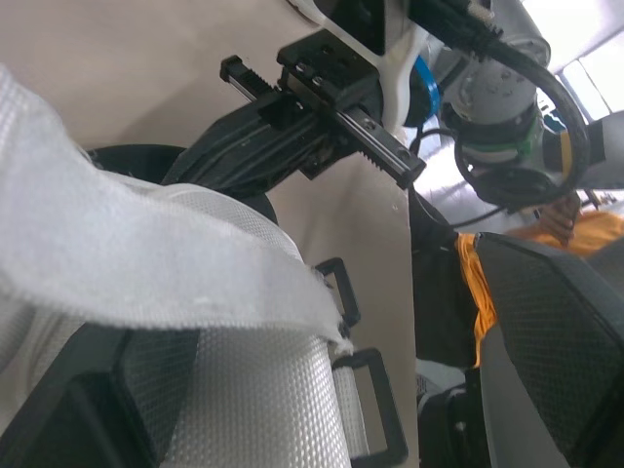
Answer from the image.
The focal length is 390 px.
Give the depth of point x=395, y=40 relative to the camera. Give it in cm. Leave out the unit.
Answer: 15.3
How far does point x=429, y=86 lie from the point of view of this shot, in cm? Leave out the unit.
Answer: 18.8
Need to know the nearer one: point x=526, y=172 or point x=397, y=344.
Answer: point x=397, y=344
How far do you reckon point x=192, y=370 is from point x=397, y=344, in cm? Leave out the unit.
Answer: 17.3
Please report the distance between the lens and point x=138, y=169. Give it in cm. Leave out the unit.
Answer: 15.5
